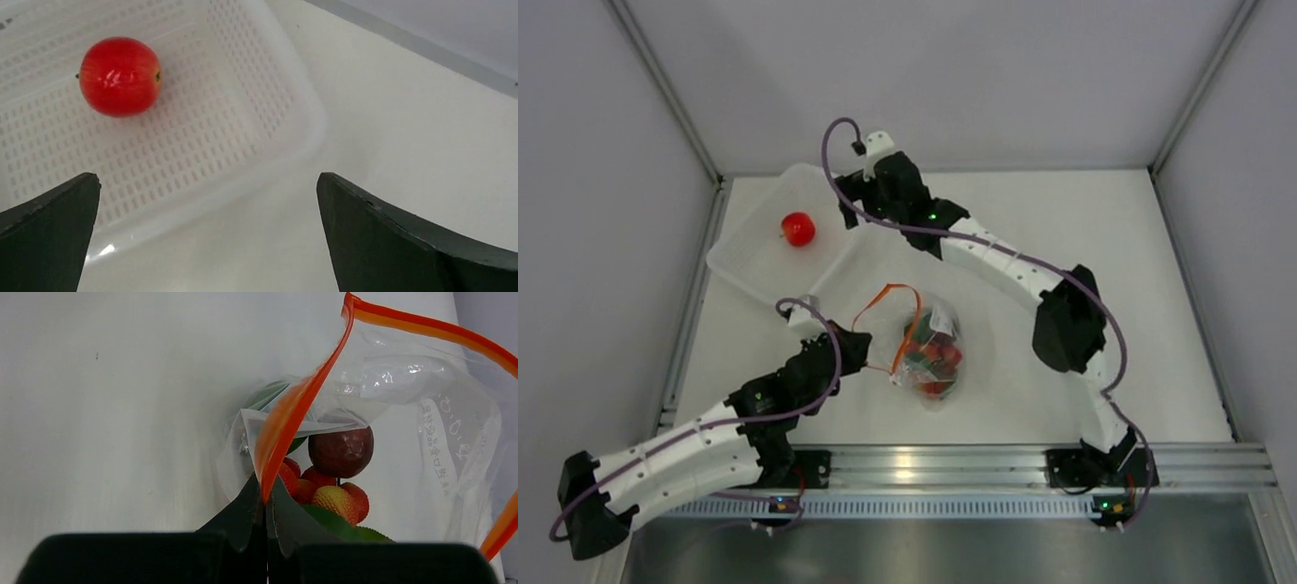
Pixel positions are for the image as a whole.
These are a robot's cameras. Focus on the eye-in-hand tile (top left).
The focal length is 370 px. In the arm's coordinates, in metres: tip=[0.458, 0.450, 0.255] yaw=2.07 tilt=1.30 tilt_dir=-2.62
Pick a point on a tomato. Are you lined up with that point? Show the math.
Tomato: pixel (119, 77)
Where the gripper would land, going straight down: (230, 249)
Offset right in the image ≈ -0.096 m
Offset up in the image ≈ 0.142 m
Image right, in the arm's axes = (cos(yaw), sin(yaw)) = (cos(2.07), sin(2.07)) = (-0.479, 0.878)
Image up, in the arm's axes = (-sin(yaw), cos(yaw)) = (-0.878, -0.479)
Move = offset right × image right + offset up × image up = -0.096 × (-0.479, 0.878) + 0.142 × (-0.878, -0.479) = (-0.079, -0.152) m
New position = tip + move = (0.458, 0.450) + (-0.079, -0.152) = (0.379, 0.298) m
Distance to move = √((-0.079)² + (-0.152)²) = 0.171 m
Lined up (within 0.02 m)? 0.171 ≥ 0.02, so no
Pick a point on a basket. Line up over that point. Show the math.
Basket: pixel (268, 42)
Where the gripper would land, going straight down: (230, 249)
Offset right in the image ≈ 0.040 m
Offset up in the image ≈ 0.155 m
Image right, in the arm's axes = (cos(yaw), sin(yaw)) = (cos(2.07), sin(2.07)) = (-0.479, 0.878)
Image up, in the arm's axes = (-sin(yaw), cos(yaw)) = (-0.878, -0.479)
Move = offset right × image right + offset up × image up = 0.040 × (-0.479, 0.878) + 0.155 × (-0.878, -0.479) = (-0.155, -0.039) m
New position = tip + move = (0.458, 0.450) + (-0.155, -0.039) = (0.303, 0.411) m
Distance to move = √((-0.155)² + (-0.039)²) = 0.160 m
Lined up before moving (within 0.02 m)? 0.160 ≥ 0.02, so no
